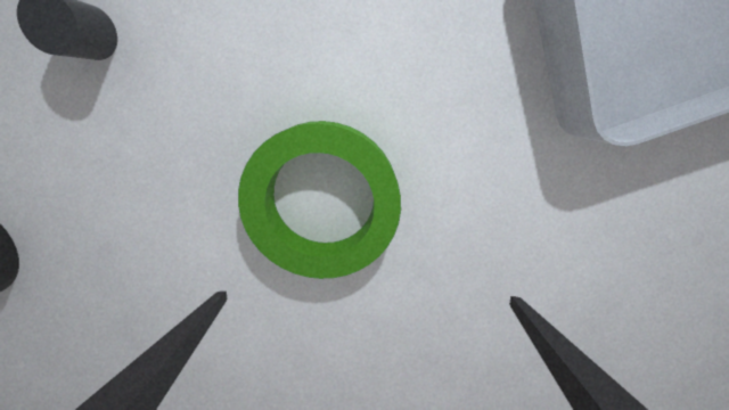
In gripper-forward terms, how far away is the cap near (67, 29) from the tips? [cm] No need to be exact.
10
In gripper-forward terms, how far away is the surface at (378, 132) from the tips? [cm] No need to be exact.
14
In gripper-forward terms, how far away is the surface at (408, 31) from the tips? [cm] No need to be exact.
14
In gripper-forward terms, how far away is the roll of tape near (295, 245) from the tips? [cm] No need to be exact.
12
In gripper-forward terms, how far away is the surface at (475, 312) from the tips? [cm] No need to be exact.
14
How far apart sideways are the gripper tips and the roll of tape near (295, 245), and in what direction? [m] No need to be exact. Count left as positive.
0.05
